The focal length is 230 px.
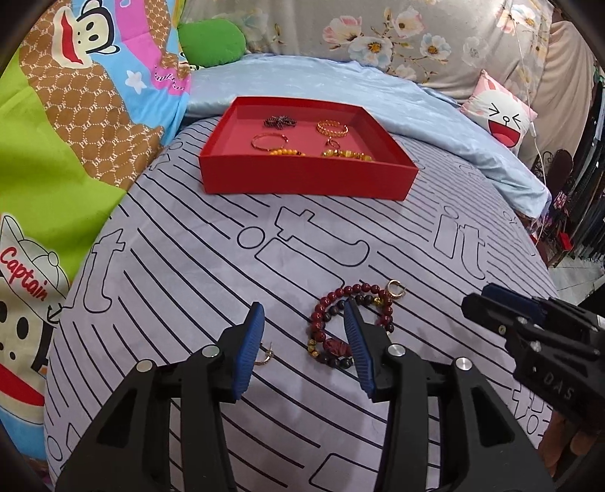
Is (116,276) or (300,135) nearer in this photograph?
(116,276)

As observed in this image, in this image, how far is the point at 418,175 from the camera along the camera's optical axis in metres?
0.327

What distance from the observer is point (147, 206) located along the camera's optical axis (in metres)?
0.217

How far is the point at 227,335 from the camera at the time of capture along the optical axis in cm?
8.8

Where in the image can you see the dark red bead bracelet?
(319, 318)

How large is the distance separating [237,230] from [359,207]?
5.24 inches

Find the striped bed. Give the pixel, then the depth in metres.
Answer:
(189, 265), 0.181 metres

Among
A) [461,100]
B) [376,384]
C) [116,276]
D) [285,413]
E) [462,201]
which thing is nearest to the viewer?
[376,384]

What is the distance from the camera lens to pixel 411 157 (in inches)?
14.53

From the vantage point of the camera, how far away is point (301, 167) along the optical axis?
0.734 feet

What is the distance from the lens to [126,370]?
11.5 centimetres

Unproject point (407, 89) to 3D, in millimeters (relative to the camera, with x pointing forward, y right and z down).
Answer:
(783, 462, -691)

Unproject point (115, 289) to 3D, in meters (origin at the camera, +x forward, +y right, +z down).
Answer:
(0.152, -0.163, 0.038)

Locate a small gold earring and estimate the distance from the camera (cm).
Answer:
(267,357), 14.4 cm

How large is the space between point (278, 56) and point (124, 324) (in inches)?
46.28

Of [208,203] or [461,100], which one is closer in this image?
[208,203]

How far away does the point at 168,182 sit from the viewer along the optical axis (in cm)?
24.6

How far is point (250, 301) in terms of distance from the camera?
0.170m

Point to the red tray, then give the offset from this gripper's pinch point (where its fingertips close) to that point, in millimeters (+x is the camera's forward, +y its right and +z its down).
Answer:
(306, 181), offset (109, 5, -103)

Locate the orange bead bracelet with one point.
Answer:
(286, 152)

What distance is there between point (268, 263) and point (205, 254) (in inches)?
2.22

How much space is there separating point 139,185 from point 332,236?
0.251 metres
